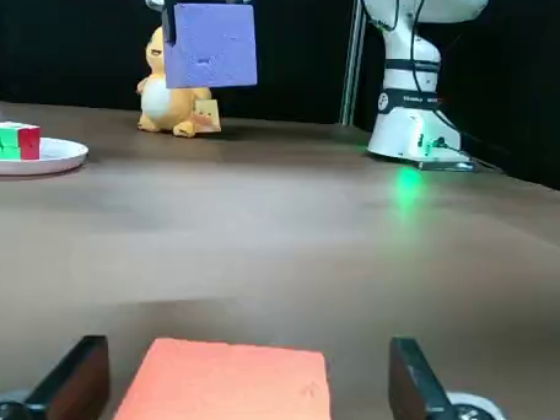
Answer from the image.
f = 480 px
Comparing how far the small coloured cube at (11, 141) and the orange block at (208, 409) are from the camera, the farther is the small coloured cube.
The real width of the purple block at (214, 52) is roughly 7 cm.
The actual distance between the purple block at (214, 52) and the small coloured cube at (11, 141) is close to 40 cm.
